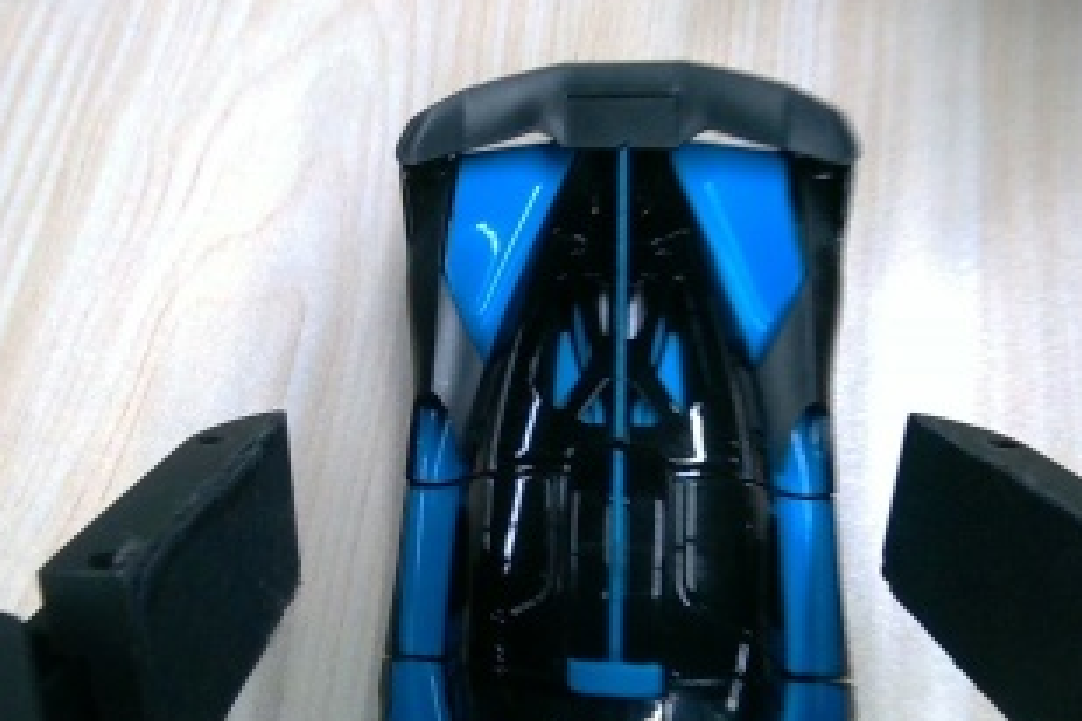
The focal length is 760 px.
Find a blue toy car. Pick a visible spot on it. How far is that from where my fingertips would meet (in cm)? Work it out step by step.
Where the fingertips would meet: at (594, 446), depth ≈ 11.2 cm
Blue toy car: at (614, 687), depth ≈ 9.5 cm
Forward = object depth - fingertip depth = 9.5 - 11.2 = -1.7 cm
Right of the fingertips ≈ 0.1 cm
Down from the fingertips ≈ 2.9 cm
Straight-line distance = √(forward² + right² + down²) = √((-1.7)² + 0.1² + 2.9²) = 3.4 cm
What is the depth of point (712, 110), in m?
0.113
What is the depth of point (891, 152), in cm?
14.5
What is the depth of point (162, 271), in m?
0.152
